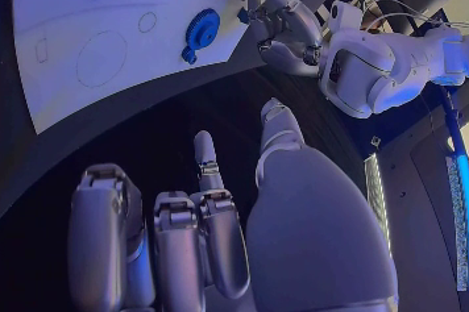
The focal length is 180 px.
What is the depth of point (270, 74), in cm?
143.3
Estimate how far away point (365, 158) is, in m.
2.348
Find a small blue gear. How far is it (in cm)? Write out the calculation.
Location: (203, 29)
Opposite edges: (193, 49), (213, 9)
Size in the image = √((213 − 193)² + (49 − 9)²) = 45 px
True size ≈ 5.9 cm
Distance from the camera = focal length × true size / size in the image = 180 × 5.9 / 45 = 23.6 cm
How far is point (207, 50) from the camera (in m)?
0.307
